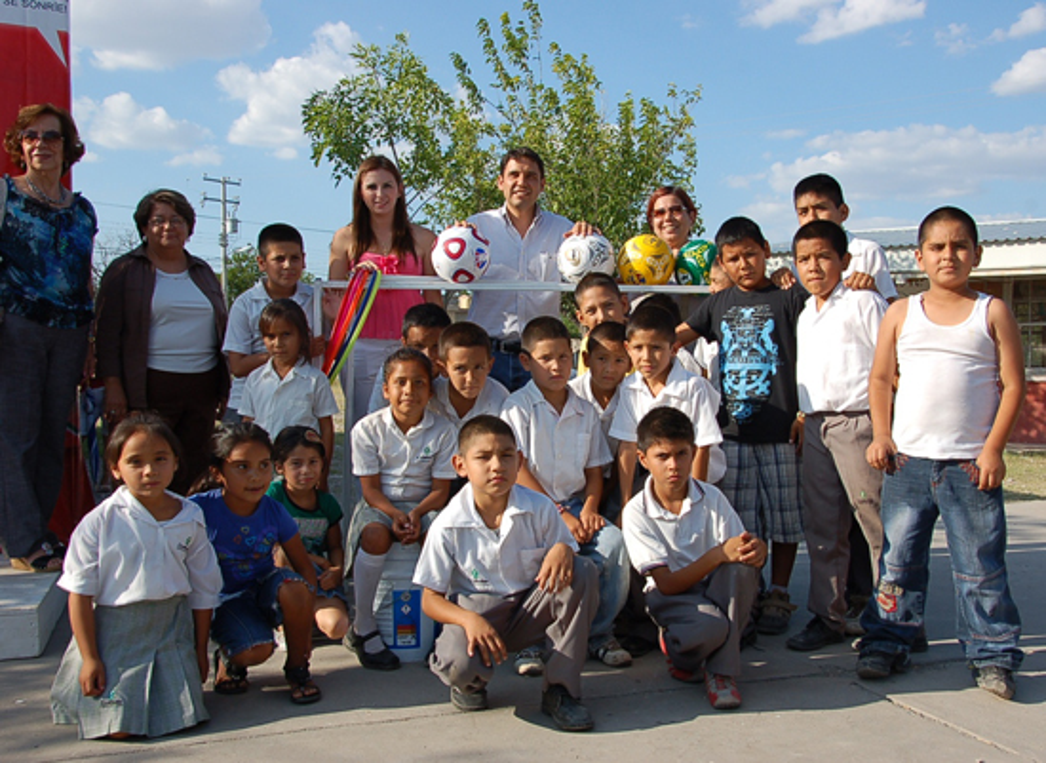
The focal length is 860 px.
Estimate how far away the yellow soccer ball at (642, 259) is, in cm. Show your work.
Opposite edges: (617, 259), (674, 259)
Physical size ≈ 31.2 cm
Size in the image = 674 - 617 = 57 px
Distance from the camera = focal length * physical size / size in the image = 860 * 31.2 / 57 = 470.7 cm
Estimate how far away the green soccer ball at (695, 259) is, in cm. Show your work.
Opposite edges: (696, 238), (696, 285)
Physical size ≈ 26.4 cm
Size in the image = 285 - 238 = 47 px
Distance from the camera = focal length * physical size / size in the image = 860 * 26.4 / 47 = 483.1 cm
